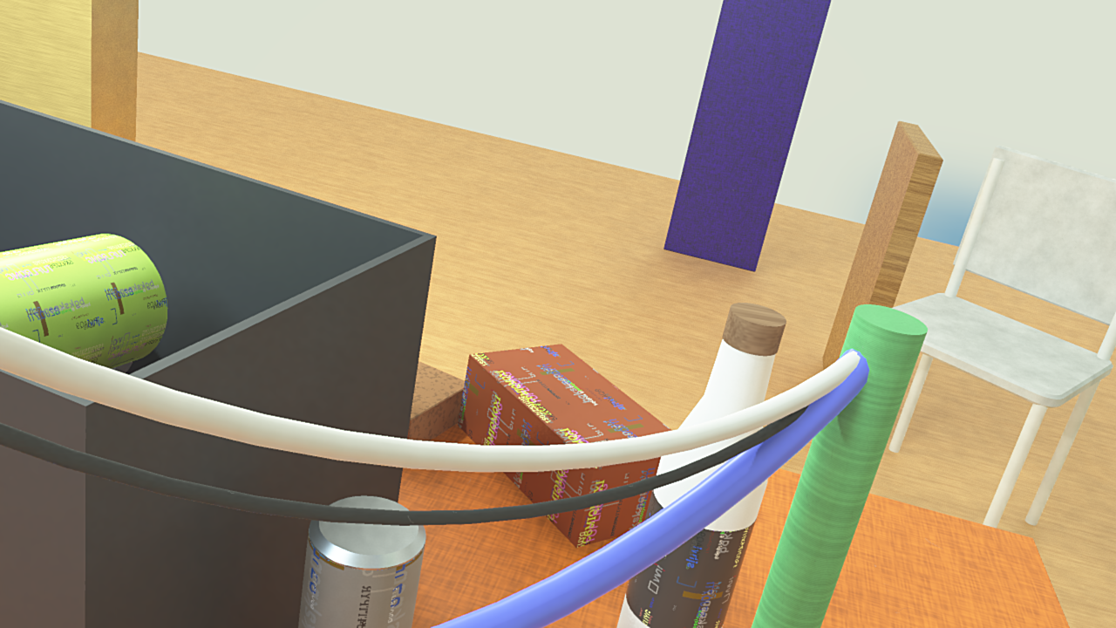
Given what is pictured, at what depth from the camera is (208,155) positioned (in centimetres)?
399.2

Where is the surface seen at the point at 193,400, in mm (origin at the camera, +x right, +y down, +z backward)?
(-67, 16, -180)

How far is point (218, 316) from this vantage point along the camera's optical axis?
0.639m

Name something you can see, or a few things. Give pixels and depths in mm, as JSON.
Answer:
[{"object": "box", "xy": [560, 413], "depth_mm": 725}]

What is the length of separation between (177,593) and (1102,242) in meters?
2.319

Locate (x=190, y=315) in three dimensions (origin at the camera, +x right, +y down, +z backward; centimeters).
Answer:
(-24.2, 0.1, -64.8)

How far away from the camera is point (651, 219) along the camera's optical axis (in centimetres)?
434.2

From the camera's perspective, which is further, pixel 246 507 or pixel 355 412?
pixel 355 412

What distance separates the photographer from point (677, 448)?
0.838 feet

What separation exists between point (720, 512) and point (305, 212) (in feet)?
1.283

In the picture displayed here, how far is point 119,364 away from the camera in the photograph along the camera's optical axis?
0.570m

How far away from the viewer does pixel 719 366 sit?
1.712 feet

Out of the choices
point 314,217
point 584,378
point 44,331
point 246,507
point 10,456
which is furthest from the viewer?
point 584,378

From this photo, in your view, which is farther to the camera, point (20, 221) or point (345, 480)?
point (20, 221)

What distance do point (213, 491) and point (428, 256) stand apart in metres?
0.383

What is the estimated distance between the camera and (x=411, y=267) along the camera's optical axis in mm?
551

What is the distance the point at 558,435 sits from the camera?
69.6cm

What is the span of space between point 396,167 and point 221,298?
12.486 feet
